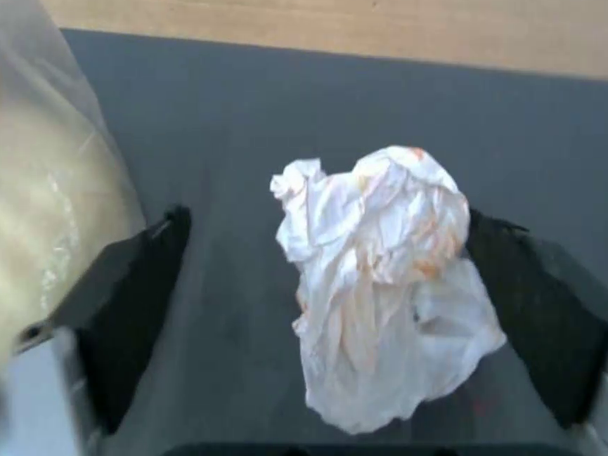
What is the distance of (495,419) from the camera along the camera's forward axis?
116mm

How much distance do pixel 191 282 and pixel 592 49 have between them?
0.27m

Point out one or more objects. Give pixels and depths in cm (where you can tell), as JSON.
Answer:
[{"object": "crumpled tissue", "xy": [378, 284]}, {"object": "mat", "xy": [313, 94], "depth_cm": 17.3}]

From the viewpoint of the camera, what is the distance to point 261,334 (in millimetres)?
120

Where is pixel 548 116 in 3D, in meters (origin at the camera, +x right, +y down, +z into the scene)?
(0.135, -0.046, 0.187)

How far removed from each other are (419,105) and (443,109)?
13 millimetres

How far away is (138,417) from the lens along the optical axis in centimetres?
10.5

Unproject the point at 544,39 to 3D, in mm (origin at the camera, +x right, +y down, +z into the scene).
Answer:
(160, -94, 224)

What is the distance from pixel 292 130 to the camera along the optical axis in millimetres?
161

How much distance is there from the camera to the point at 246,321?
121 mm

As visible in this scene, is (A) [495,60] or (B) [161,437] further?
(A) [495,60]

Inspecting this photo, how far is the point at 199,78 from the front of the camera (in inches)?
6.67

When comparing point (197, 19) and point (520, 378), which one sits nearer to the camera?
point (520, 378)

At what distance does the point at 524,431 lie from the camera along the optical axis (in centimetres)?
11.5

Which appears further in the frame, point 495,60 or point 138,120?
point 495,60

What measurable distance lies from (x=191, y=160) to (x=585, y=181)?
190mm

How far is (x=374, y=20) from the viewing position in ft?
0.72

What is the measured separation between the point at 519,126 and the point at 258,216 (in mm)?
145
